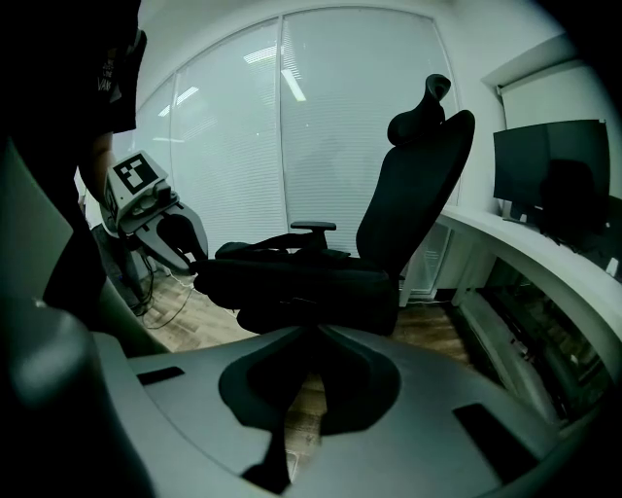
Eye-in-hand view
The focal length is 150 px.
- What is the depth value of the surface at (270, 218)?
A: 4.522m B: 1.084m C: 1.745m D: 2.809m
- B
- What is the depth value of the surface at (402, 329)?
A: 1.751m B: 0.851m
- B
- What is the depth value of the surface at (218, 312)?
A: 1.096m B: 1.825m C: 0.658m D: 3.040m
- A
- What is the depth value of the surface at (419, 302)?
A: 0.478m B: 0.327m C: 0.697m D: 1.017m
- D
- What is the depth value of the surface at (238, 148)?
A: 1.750m B: 0.917m C: 0.480m
- B
- What is the depth value of the surface at (316, 197)?
A: 0.974m B: 1.460m C: 2.190m D: 0.650m
- A
- Please tell me the depth of the surface at (259, 147) as seen from the camera.
A: 2.392m B: 3.908m C: 1.464m D: 0.896m
- D
